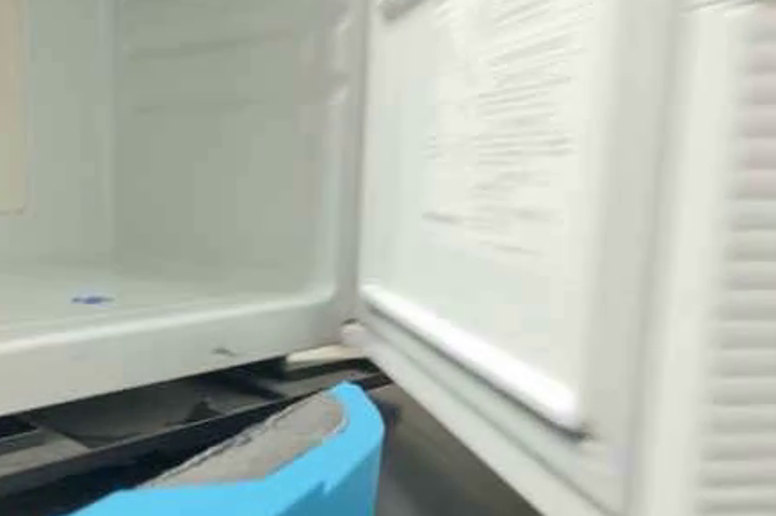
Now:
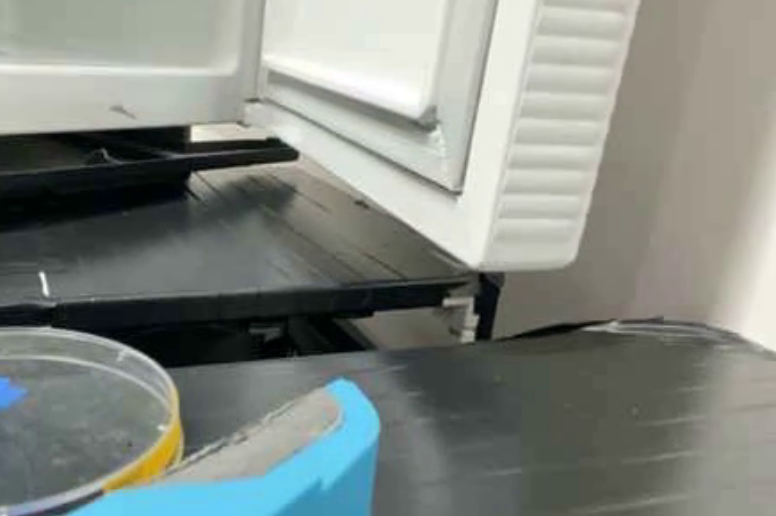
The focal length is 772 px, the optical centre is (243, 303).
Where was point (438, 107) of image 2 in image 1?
[592, 422]
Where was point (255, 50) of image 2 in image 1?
[351, 273]
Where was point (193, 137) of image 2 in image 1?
[291, 362]
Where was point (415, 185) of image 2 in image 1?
[568, 493]
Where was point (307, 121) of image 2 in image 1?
[416, 365]
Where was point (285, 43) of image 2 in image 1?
[386, 281]
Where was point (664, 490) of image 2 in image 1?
out of view
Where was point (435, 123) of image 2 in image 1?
[588, 434]
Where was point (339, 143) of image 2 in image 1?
[460, 405]
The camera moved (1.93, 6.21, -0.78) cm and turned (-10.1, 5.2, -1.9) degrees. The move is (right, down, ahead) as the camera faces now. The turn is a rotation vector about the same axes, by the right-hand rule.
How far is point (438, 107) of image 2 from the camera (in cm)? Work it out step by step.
In image 1: (592, 422)
Lens distortion: small
With the camera's turn undone = (592, 422) rotated by (10.1, -5.2, 1.9) degrees = (505, 293)
Parallax in y = 293 - 107 = 186 px
Pixels from centre = 293 - 303 = -10 px
Depth = (focal length · move down - pixels from centre · move ahead) / parallax = (772 · 6.21 - (-10) · (-0.78)) / 186 = (4794.12 - 7.8) / 186 = 4786.32 / 186 = 25.7 cm
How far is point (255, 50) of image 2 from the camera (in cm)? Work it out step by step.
In image 1: (351, 273)
Lens distortion: small
With the camera's turn undone = (351, 273) rotated by (10.1, -5.2, 1.9) degrees = (285, 138)
Parallax in y = 138 - 50 = 88 px
Pixels from centre = 138 - 303 = -165 px
Depth = (focal length · move down - pixels from centre · move ahead) / parallax = (772 · 6.21 - (-165) · (-0.78)) / 88 = (4794.12 - 128.7) / 88 = 4665.42 / 88 = 53.0 cm
